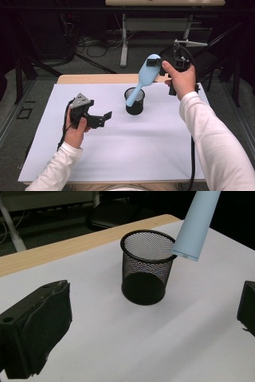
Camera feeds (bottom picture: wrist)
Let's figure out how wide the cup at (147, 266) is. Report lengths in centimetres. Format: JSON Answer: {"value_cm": 7.8}
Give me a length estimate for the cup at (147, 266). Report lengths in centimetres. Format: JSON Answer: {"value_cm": 12.7}
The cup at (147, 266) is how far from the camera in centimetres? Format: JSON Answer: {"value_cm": 24.3}
